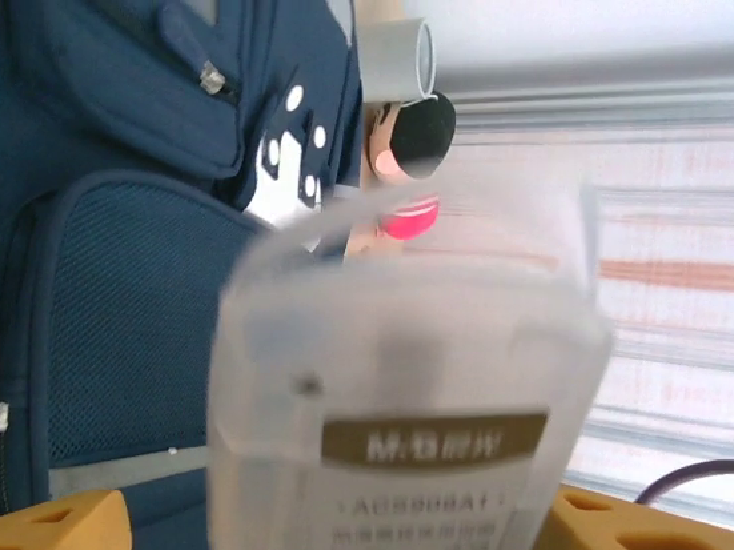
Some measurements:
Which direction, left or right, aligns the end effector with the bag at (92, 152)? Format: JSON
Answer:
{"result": "left"}
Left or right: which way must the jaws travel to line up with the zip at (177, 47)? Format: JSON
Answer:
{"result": "left"}
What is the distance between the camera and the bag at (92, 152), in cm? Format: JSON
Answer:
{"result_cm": 17.4}
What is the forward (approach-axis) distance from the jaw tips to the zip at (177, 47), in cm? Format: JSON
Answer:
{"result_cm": 15.8}
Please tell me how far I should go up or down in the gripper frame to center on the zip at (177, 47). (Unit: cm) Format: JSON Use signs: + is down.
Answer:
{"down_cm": -7.8}
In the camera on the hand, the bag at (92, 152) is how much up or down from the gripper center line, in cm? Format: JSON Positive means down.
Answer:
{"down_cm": -4.5}
